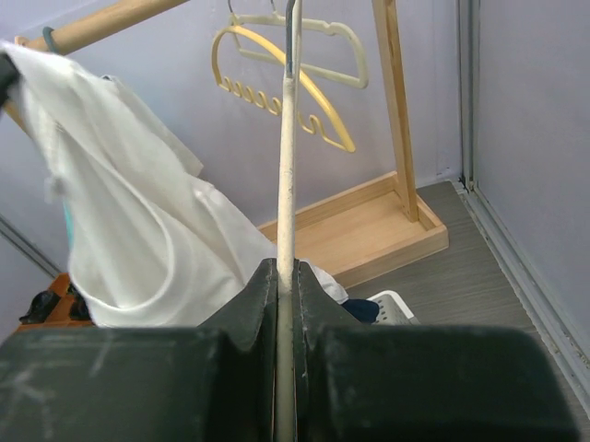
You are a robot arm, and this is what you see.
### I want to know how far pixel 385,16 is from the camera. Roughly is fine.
Somewhere near 50 centimetres.

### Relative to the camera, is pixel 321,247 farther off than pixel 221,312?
yes

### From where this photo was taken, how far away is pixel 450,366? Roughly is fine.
Close to 3 centimetres.

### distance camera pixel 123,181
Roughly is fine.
Somewhere near 21 centimetres.

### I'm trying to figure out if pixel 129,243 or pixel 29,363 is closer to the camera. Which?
The closer one is pixel 29,363.

